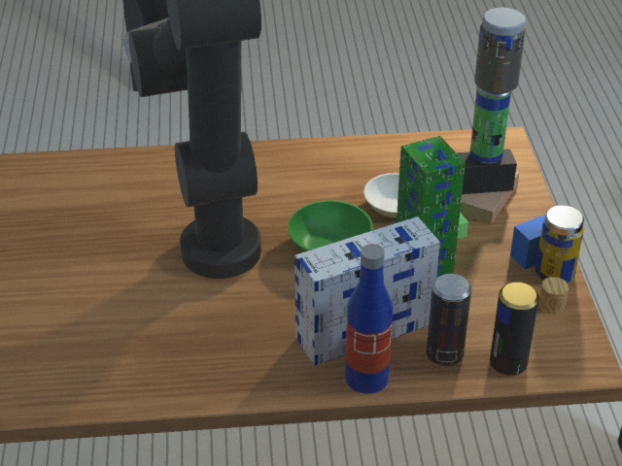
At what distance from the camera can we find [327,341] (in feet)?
5.235

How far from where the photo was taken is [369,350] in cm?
152.2

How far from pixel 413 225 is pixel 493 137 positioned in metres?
0.284

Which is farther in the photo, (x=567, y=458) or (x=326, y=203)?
(x=567, y=458)

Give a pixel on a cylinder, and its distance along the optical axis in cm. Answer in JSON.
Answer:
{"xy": [553, 295], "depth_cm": 167.2}

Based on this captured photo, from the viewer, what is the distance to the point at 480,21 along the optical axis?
418.6cm

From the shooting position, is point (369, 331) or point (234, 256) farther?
point (234, 256)

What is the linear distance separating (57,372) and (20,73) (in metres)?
2.508

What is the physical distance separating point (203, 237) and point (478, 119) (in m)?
0.464

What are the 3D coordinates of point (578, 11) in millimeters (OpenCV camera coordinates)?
(985, -817, 4246)

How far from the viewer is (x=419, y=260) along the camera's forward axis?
158.2 centimetres

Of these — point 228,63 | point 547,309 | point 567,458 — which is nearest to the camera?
point 228,63

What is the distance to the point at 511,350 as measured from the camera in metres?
1.565

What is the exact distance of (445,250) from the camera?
5.672 feet

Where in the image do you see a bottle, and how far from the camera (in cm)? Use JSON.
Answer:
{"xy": [369, 325], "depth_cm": 149.3}

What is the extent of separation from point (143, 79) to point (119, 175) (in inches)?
14.66

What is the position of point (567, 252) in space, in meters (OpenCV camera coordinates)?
(0.376, 0.029, 1.698)

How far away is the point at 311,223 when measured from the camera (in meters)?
1.835

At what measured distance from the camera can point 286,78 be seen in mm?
3895
